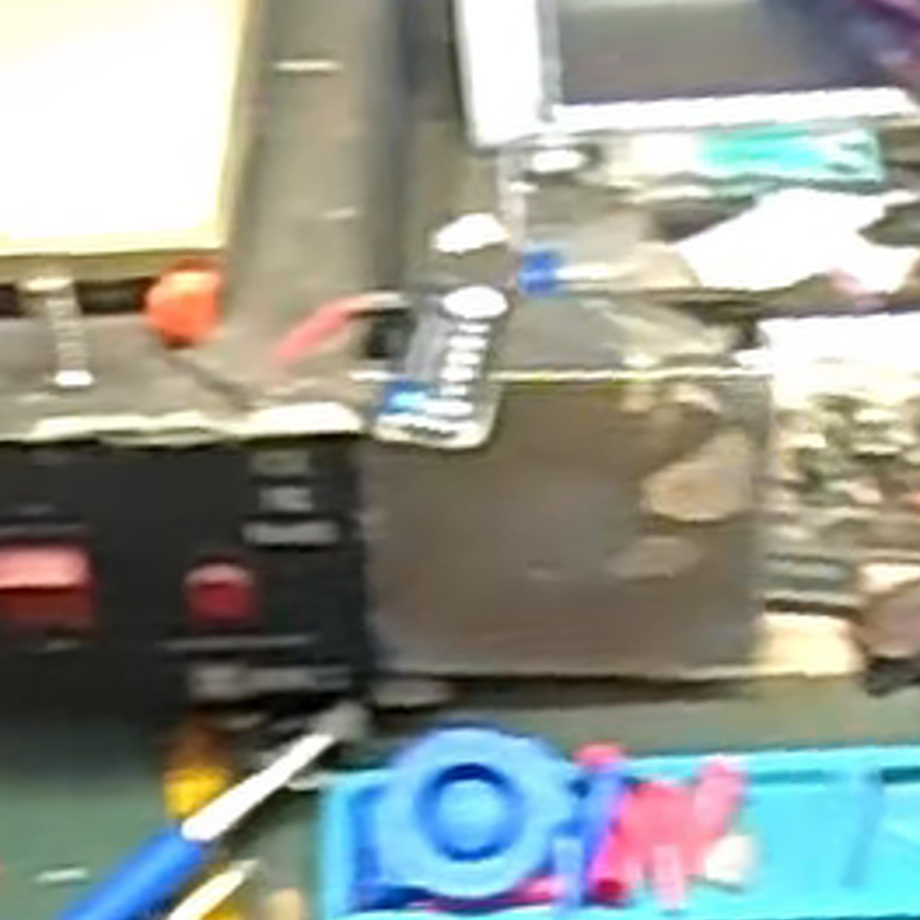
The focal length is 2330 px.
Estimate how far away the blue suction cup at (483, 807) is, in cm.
46.2
